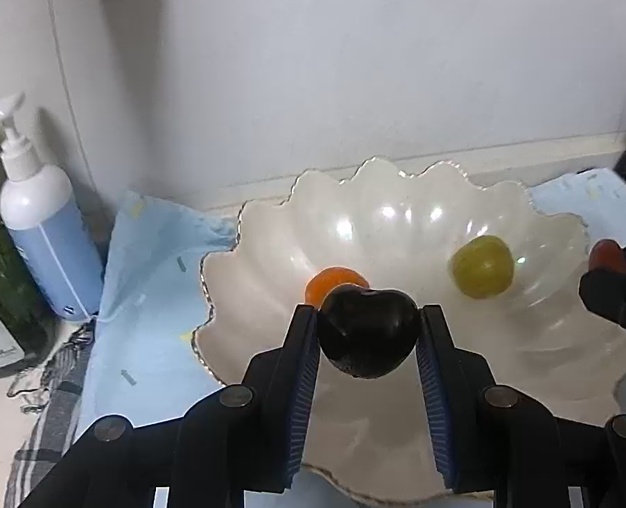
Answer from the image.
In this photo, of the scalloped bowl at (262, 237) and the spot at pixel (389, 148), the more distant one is the spot at pixel (389, 148).
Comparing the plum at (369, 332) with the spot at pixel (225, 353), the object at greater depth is the spot at pixel (225, 353).
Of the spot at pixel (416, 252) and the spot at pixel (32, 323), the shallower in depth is the spot at pixel (32, 323).
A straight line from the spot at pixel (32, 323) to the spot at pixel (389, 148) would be 340 mm long.
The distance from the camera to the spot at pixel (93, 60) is 253 mm.
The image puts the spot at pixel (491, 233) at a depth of 332 mm.
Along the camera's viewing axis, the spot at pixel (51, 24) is 225 mm out.
